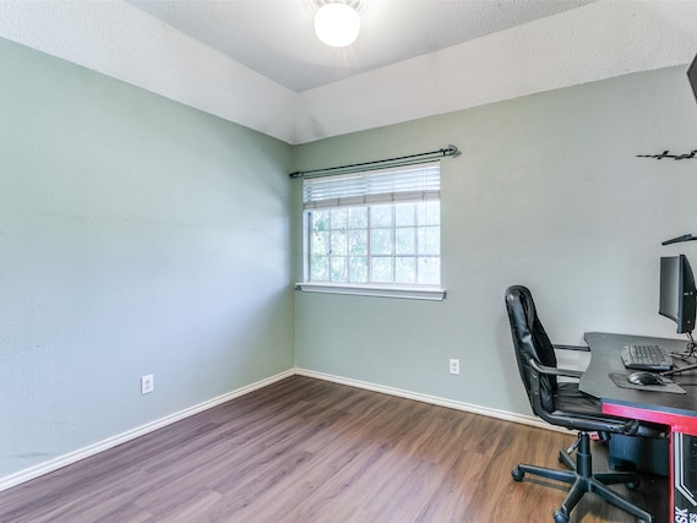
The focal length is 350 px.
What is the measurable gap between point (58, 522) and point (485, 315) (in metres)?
2.70

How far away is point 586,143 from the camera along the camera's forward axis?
229cm

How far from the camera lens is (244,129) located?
3.14 meters

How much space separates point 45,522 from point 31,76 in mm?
2280

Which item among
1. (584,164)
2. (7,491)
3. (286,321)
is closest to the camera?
(7,491)

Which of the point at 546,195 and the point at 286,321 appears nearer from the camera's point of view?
the point at 546,195

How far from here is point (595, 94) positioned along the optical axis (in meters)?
2.26

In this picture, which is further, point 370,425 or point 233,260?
point 233,260

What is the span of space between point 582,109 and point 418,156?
1.16 meters

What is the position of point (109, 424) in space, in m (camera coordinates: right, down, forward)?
(-1.53, 1.05, 2.31)

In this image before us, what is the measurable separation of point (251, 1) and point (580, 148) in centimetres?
227

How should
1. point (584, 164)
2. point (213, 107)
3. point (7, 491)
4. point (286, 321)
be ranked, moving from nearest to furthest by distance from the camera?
point (7, 491), point (584, 164), point (213, 107), point (286, 321)

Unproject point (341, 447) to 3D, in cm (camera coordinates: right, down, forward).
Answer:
(-4, 119, 225)

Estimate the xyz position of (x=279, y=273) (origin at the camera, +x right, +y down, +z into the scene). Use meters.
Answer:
(-0.68, 0.12, 3.54)

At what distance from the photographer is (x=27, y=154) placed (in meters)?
1.99

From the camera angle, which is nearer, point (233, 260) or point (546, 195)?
point (546, 195)

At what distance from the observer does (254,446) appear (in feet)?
7.51

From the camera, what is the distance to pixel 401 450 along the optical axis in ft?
7.23

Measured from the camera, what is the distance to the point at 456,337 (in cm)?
277

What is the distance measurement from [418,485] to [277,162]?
2926mm

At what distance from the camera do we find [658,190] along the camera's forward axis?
2.09 metres

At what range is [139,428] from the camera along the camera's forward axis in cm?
245

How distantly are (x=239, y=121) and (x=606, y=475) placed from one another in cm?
346
